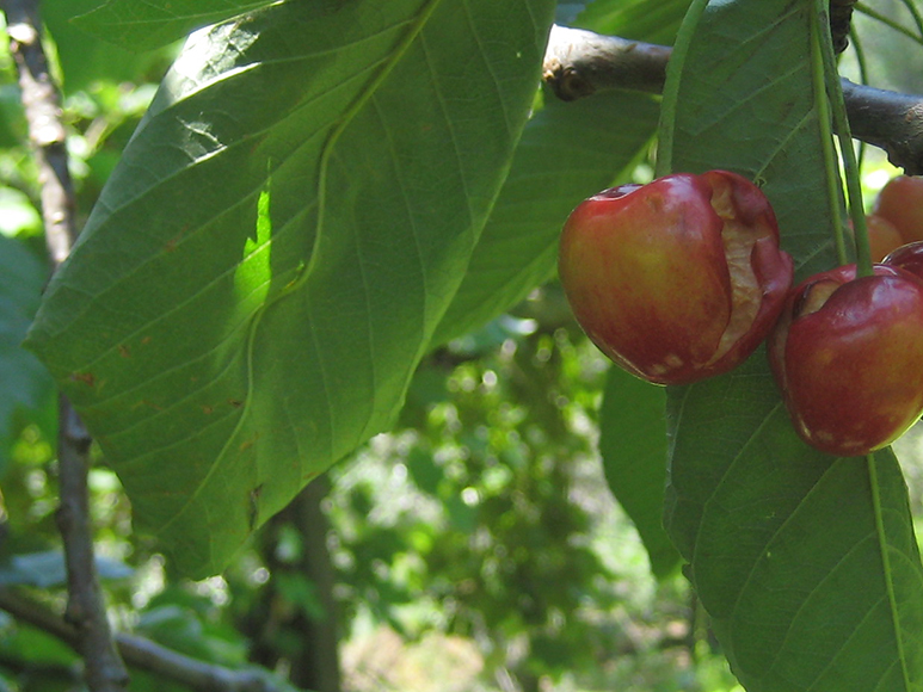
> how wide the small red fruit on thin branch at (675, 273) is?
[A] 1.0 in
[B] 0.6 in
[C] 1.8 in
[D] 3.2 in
[A] 1.0 in
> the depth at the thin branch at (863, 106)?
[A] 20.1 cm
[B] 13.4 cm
[A] 20.1 cm
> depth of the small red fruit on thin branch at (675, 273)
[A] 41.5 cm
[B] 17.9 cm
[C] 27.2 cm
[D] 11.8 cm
[B] 17.9 cm
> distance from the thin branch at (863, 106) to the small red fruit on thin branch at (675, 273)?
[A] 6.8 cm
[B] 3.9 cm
[B] 3.9 cm
